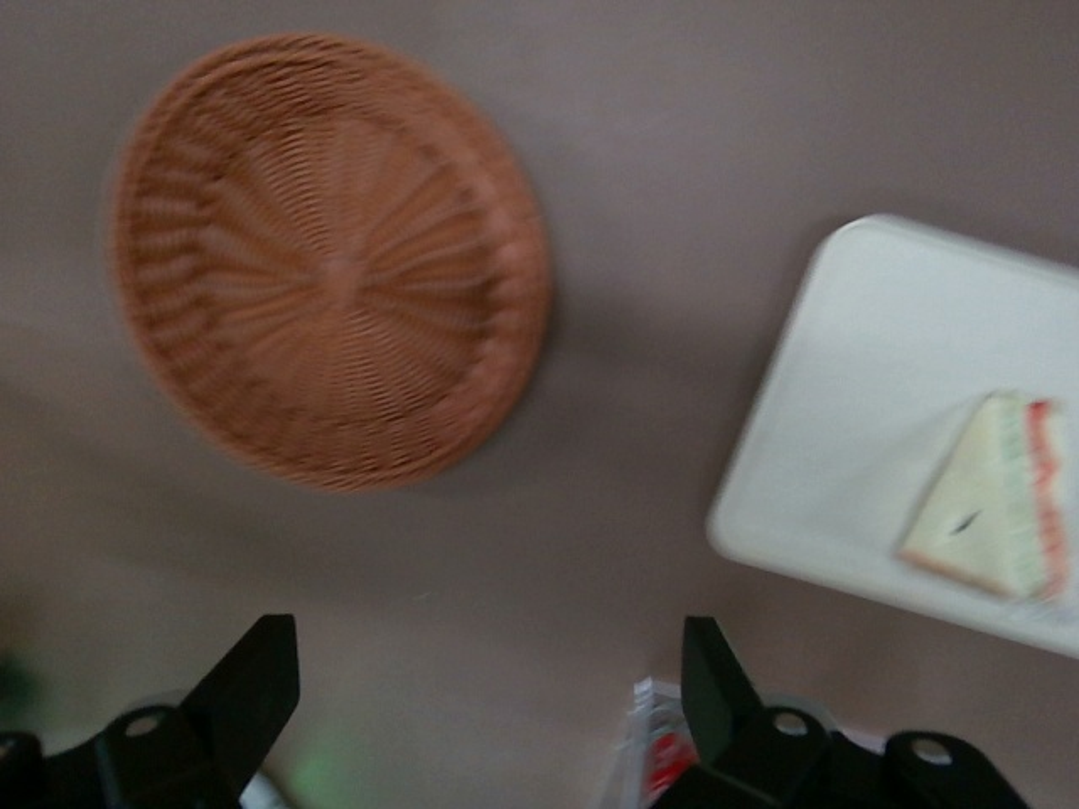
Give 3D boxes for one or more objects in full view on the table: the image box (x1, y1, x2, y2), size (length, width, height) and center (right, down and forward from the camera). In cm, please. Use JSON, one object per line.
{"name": "brown wicker basket", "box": [113, 35, 550, 490], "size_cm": [28.1, 27.9, 5.5], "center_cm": [-13.6, -8.7, 45.0]}

